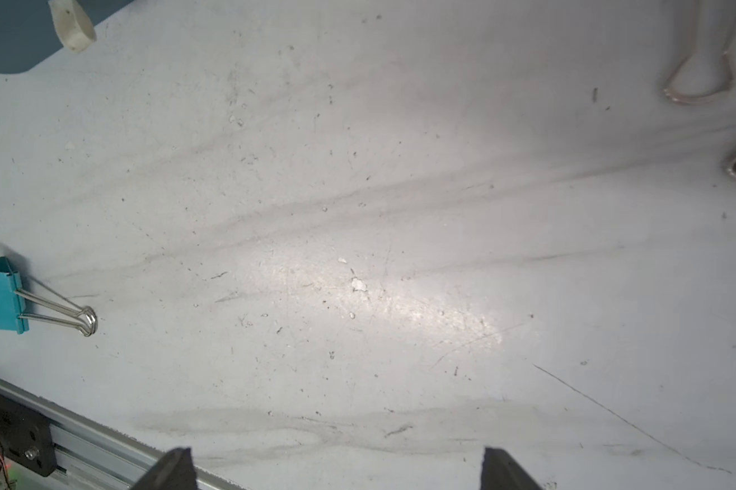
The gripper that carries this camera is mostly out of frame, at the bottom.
From the jaws, how far left or right is the teal binder clip at pixel (1, 298) in mm? Answer in a sentence.
Answer:
The side-to-side move that centers the gripper on the teal binder clip at pixel (1, 298) is 260 mm to the left.
Ignoring left-right and up-down, how far ahead of the fingers along the tool axis is the teal binder clip at pixel (1, 298) in mm? Answer in a sentence.
Answer:
Along the tool axis, the teal binder clip at pixel (1, 298) sits beyond the tool tip by 179 mm.
